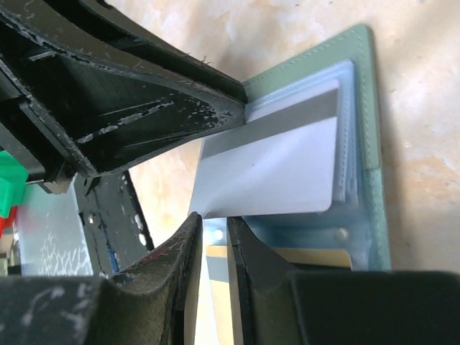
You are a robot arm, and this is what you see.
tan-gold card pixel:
(x=314, y=256)
